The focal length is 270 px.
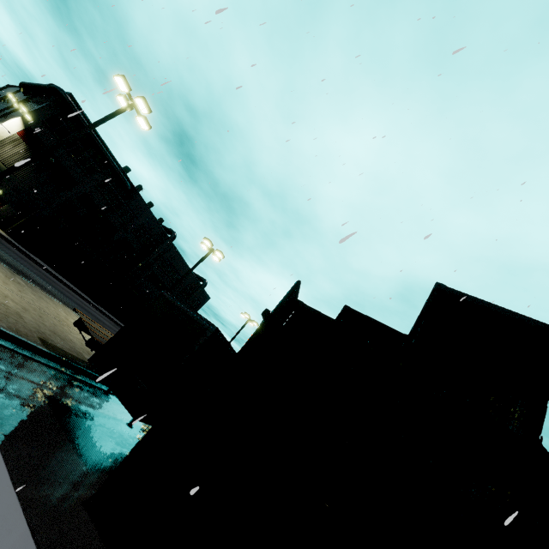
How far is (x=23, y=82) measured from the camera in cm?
3366

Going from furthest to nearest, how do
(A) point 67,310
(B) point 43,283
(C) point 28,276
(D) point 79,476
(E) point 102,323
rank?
1. (E) point 102,323
2. (B) point 43,283
3. (C) point 28,276
4. (A) point 67,310
5. (D) point 79,476

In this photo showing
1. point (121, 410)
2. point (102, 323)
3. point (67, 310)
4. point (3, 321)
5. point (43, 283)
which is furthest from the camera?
point (102, 323)

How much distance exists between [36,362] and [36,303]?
22.5ft

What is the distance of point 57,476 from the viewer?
5.14m

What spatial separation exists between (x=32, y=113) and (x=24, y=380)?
3412 centimetres

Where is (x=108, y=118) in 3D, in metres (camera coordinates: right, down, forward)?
(-7.88, -7.40, 13.04)

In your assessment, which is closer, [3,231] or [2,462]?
[2,462]

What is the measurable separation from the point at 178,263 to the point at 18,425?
156ft

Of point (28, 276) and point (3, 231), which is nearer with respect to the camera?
point (28, 276)

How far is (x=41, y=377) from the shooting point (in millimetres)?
8094

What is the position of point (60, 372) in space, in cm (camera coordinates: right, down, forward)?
(-735, 337, 942)

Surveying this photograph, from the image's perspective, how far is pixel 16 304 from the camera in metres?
11.2

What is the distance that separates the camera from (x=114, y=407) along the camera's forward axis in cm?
1052

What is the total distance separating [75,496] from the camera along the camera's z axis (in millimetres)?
5039

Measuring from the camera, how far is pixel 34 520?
403 cm

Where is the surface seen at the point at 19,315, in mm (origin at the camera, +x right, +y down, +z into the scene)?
(-9580, 1530, 10305)

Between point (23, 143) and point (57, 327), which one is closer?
point (57, 327)

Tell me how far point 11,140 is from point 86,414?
3423 cm

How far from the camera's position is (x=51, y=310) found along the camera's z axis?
49.4ft

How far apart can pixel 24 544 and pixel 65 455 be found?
254 centimetres

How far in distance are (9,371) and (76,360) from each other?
4.06 meters

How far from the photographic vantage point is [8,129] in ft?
90.1
